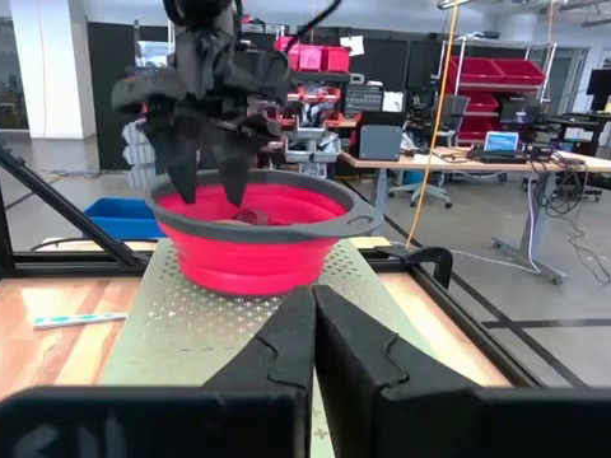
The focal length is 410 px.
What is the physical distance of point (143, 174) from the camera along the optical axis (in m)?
2.684

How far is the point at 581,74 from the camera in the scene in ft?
17.598

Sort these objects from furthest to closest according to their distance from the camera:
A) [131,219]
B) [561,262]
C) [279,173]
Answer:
1. [561,262]
2. [131,219]
3. [279,173]

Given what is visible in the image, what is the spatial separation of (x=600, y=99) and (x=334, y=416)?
5901 mm

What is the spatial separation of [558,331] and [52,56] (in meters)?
5.371

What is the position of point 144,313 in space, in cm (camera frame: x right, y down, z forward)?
(-13.1, 6.9, 32.2)

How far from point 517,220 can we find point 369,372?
14.367ft

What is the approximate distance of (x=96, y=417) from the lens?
0.033 meters

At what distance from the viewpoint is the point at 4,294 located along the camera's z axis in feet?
1.979

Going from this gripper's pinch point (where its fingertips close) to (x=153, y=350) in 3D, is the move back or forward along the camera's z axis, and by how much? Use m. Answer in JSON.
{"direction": "forward", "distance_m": 0.168}

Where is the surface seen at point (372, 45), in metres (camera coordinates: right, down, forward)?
(0.756, -2.119, 4.802)

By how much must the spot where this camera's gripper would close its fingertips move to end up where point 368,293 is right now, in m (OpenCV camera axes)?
(0.056, 0.040, 0.273)

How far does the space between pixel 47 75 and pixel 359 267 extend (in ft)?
17.709

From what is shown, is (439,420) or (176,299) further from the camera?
(176,299)

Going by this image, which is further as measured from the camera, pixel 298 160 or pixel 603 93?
pixel 603 93

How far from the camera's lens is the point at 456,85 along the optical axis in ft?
15.419

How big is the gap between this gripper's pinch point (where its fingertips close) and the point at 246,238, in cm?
19.7

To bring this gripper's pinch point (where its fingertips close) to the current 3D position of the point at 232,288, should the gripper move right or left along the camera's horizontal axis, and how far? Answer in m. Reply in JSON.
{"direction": "left", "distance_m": 0.063}

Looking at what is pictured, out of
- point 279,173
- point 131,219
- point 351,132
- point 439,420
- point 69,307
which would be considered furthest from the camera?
point 351,132

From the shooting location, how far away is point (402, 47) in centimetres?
485.4

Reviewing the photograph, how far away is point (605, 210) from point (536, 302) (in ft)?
9.145

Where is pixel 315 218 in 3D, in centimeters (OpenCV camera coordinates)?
(0.9, -1.2, 45.2)

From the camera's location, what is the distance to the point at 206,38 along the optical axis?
0.352 m

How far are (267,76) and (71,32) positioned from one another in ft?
17.195

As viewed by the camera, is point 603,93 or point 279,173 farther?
point 603,93

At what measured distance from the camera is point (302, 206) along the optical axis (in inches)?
18.22

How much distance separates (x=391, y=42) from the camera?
4824 mm
